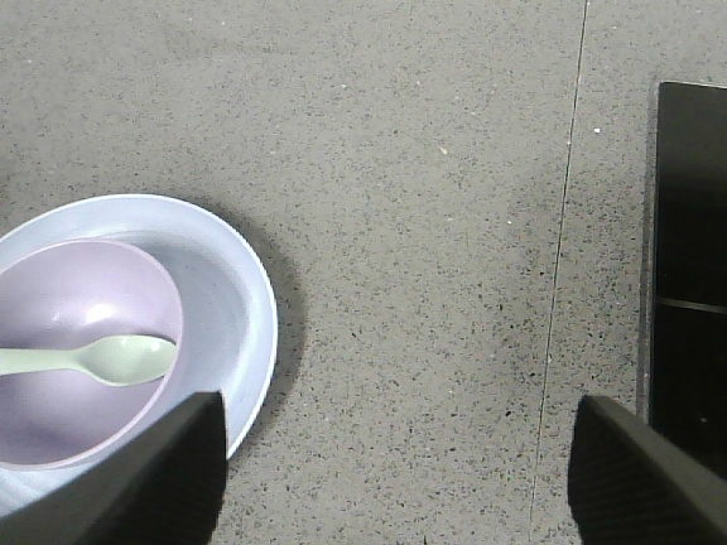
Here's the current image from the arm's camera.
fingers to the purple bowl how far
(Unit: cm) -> 36
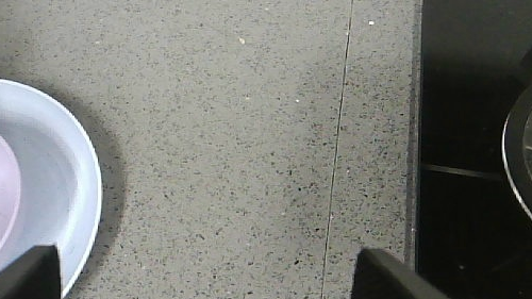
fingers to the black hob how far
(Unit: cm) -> 31
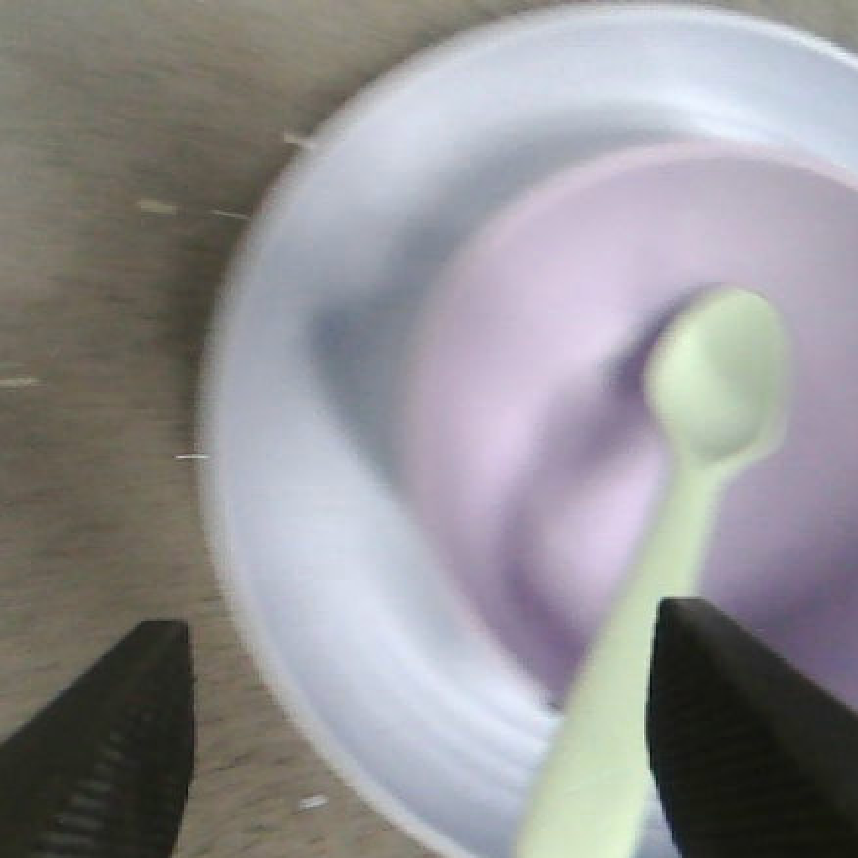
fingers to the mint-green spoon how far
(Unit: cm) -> 16
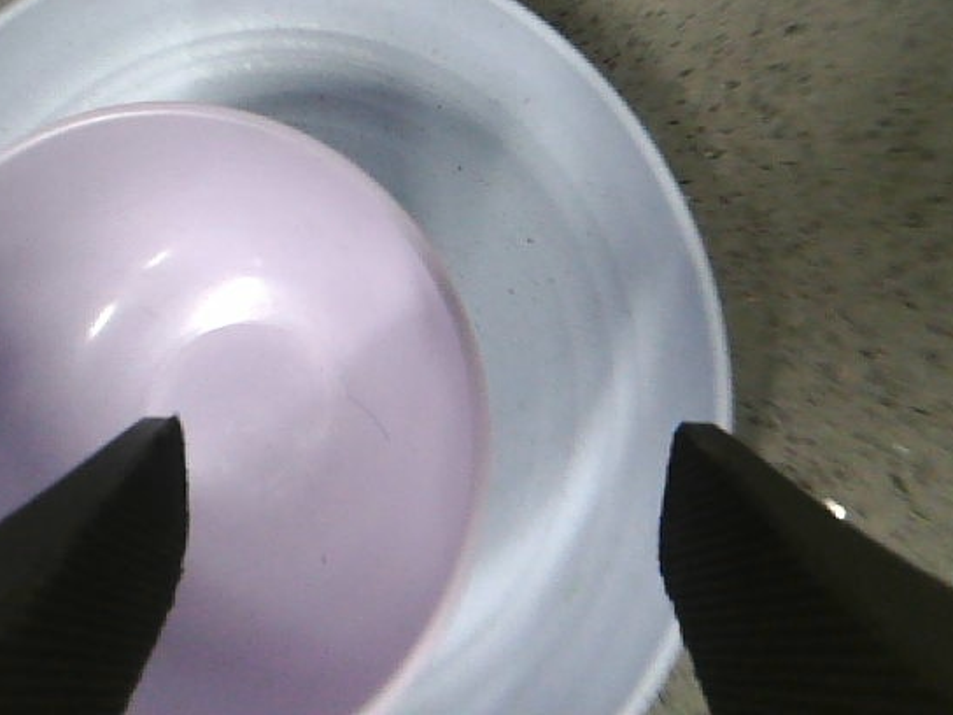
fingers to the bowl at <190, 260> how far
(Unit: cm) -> 12
